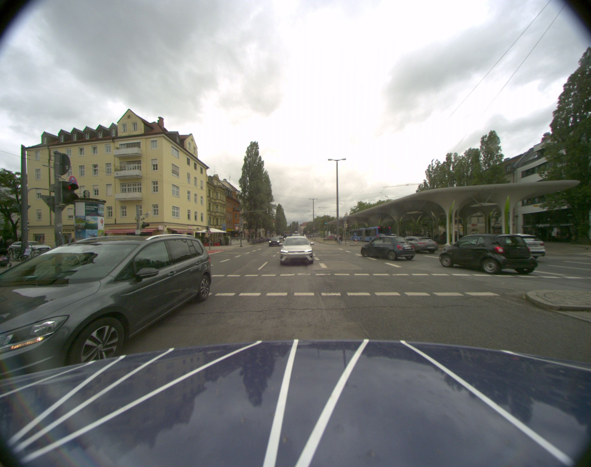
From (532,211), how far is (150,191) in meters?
72.9

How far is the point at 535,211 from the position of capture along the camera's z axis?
42501mm

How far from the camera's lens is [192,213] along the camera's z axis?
40.9 meters

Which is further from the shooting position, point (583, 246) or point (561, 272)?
point (583, 246)

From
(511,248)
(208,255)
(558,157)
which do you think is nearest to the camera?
(511,248)

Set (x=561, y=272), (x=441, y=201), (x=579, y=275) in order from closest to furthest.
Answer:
(x=579, y=275) < (x=561, y=272) < (x=441, y=201)

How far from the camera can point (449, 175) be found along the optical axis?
64.0 meters

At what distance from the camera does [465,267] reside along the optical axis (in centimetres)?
868

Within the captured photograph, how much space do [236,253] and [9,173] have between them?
52.7m

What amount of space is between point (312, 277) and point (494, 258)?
668 centimetres

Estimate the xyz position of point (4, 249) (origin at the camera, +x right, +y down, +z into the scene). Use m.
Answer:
(-16.23, 0.78, 11.54)

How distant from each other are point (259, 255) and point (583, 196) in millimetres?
45410

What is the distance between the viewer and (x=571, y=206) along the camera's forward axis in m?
31.4

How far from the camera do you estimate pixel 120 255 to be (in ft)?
10.7

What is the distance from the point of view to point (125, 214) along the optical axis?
33.7 metres

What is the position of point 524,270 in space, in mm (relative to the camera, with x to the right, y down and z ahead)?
(8169, 1244, 7447)

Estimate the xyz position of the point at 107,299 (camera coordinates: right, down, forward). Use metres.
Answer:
(-2.37, 0.80, 2.60)

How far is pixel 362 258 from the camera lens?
46.7 ft

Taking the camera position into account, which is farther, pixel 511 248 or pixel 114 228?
pixel 114 228

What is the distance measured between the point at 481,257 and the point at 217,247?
29408 mm

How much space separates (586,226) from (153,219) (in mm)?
65288

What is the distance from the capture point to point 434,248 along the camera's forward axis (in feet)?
51.9

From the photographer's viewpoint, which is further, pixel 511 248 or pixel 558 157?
pixel 558 157
